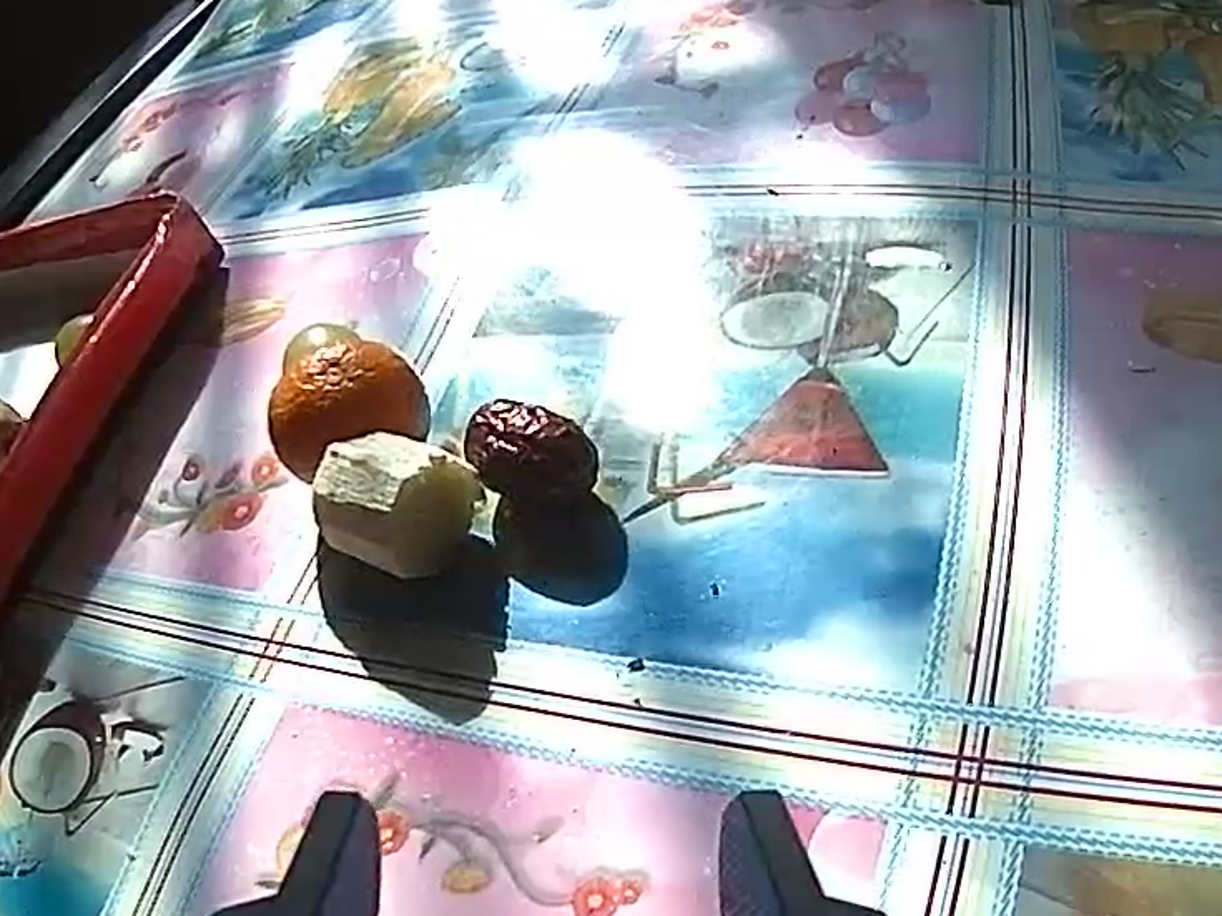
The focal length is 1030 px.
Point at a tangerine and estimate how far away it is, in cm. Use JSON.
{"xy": [356, 388], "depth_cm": 21.3}
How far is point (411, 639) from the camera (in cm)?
20.9
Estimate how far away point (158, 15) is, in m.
1.47
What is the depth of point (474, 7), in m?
0.40
